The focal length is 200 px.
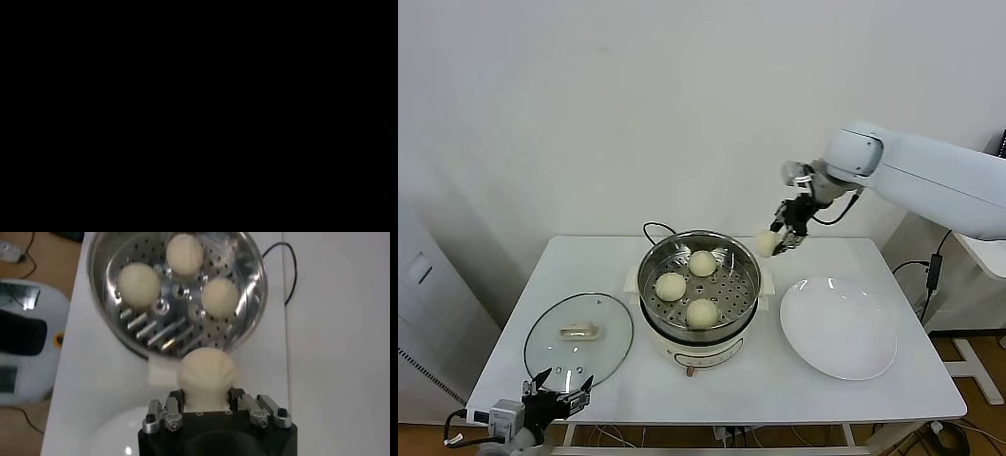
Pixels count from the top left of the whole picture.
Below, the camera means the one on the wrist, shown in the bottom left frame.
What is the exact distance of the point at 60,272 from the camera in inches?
48.70

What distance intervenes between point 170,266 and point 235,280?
0.132 metres

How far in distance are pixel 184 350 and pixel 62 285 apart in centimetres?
122.8

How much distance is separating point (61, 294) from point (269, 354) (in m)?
1.040

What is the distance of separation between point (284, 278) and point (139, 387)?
1.714 feet

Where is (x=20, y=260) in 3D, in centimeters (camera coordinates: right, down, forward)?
(-105.9, -51.2, 120.3)

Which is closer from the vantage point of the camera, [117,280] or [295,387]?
[117,280]

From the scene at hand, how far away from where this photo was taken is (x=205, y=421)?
0.502 feet

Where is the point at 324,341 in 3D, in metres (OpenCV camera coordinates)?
(0.384, -0.015, 0.603)

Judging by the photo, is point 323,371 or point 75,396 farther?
point 323,371

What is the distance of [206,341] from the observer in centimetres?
38.4

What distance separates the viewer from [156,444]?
0.129m

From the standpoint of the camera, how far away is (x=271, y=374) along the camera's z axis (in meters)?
0.558

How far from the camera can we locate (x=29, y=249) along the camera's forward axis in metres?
1.230

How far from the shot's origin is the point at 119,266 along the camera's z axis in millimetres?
377

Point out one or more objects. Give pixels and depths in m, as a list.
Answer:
- plate (115, 436): 0.443 m

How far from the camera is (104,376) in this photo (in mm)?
478

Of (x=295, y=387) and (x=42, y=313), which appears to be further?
(x=42, y=313)
